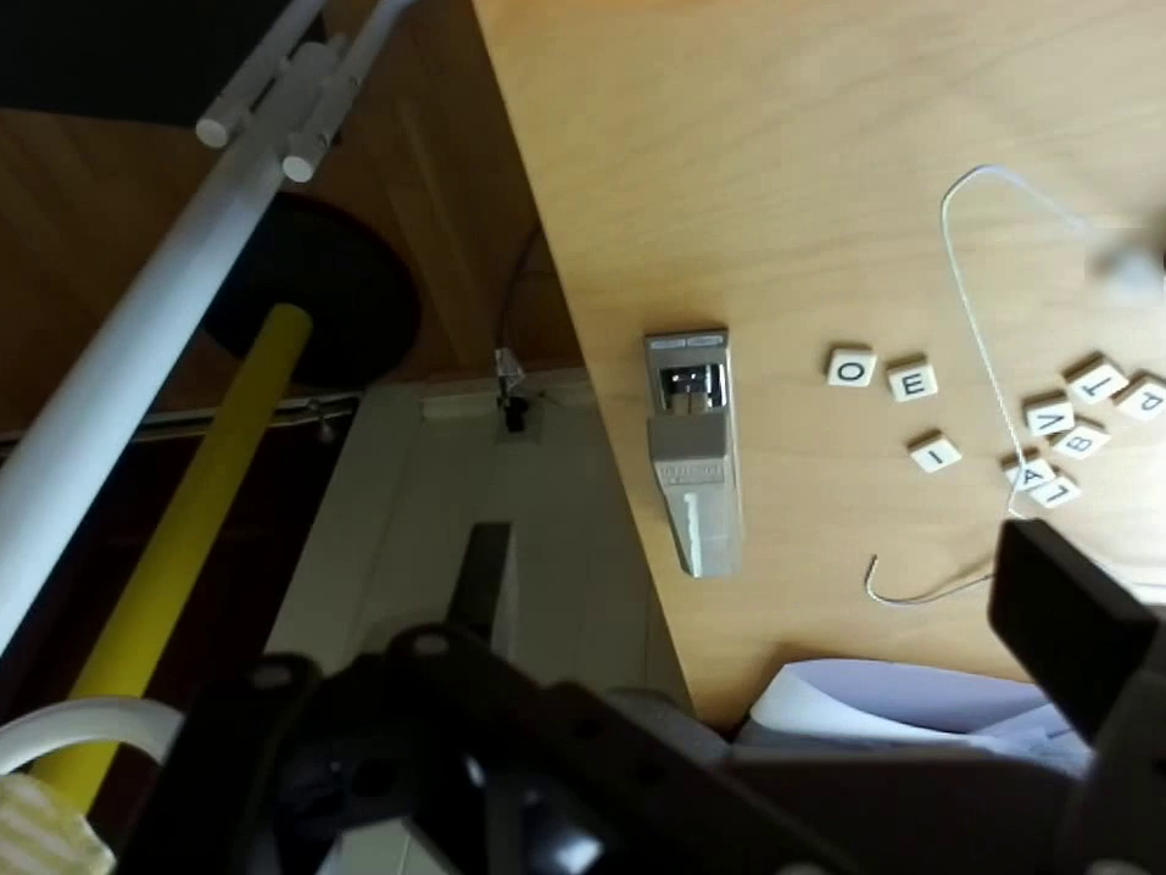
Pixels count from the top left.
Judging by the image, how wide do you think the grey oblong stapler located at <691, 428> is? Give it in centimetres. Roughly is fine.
4 centimetres
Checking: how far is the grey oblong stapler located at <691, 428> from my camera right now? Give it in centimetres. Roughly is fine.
38 centimetres
